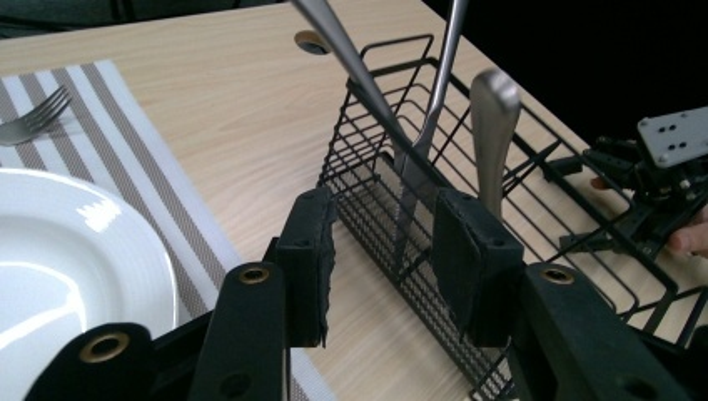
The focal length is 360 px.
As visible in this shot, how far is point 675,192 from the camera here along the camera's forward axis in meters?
0.304

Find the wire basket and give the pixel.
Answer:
[535, 208]

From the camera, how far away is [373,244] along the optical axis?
296 millimetres

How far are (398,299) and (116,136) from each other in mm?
269

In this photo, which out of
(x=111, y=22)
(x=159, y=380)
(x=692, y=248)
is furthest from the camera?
(x=111, y=22)

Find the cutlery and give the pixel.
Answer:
(495,126)

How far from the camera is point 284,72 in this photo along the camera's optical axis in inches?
15.73

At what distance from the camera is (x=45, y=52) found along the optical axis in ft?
1.079

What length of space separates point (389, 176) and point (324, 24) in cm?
18.6

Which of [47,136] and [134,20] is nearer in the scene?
[47,136]

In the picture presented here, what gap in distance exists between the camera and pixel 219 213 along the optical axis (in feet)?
0.939

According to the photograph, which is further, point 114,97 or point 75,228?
point 114,97

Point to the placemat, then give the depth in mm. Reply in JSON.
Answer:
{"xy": [151, 167], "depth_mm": 292}

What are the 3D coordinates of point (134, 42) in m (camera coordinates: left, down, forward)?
(0.222, -0.160, 0.365)

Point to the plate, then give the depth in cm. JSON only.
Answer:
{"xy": [75, 251], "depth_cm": 22.6}

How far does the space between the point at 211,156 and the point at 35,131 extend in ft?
0.425

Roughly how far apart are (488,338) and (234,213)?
244 mm

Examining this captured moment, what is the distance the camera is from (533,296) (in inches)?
2.66

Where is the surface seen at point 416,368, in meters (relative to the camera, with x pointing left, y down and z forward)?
(-0.047, 0.123, 0.262)

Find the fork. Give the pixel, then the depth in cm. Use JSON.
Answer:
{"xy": [32, 121], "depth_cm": 28.2}

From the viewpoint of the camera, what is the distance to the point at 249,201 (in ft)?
0.983

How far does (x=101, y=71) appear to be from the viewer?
1.091 feet
